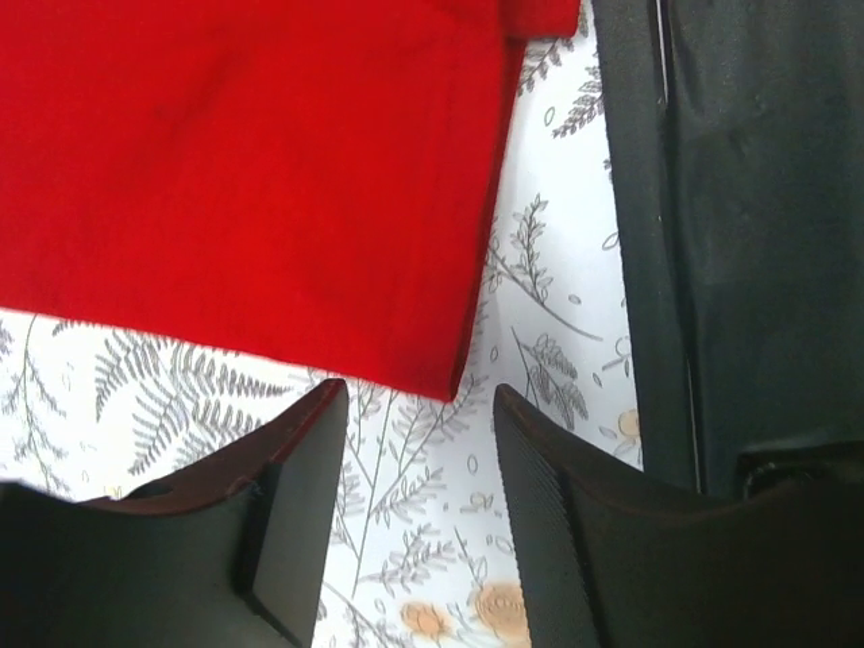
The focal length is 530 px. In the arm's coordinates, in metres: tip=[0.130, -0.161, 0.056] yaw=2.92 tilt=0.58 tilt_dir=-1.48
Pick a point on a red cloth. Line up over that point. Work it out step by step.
Red cloth: at (253, 176)
Where the gripper would land: (437, 350)
Offset right in the image ~ -0.066 m
Offset up in the image ~ 0.057 m
Image right, in the arm's axes = (cos(yaw), sin(yaw)) = (cos(2.92), sin(2.92)) = (-0.976, 0.220)
Image up, in the arm's axes = (-sin(yaw), cos(yaw)) = (-0.220, -0.976)
Move = offset right * image right + offset up * image up = -0.066 * (-0.976, 0.220) + 0.057 * (-0.220, -0.976) = (0.052, -0.070) m
New position = tip + move = (0.130, -0.161) + (0.052, -0.070) = (0.182, -0.231) m
Length of the move = sqrt(0.052**2 + (-0.070)**2) = 0.087 m
Lined up already (within 0.02 m)? 0.087 >= 0.02, so no
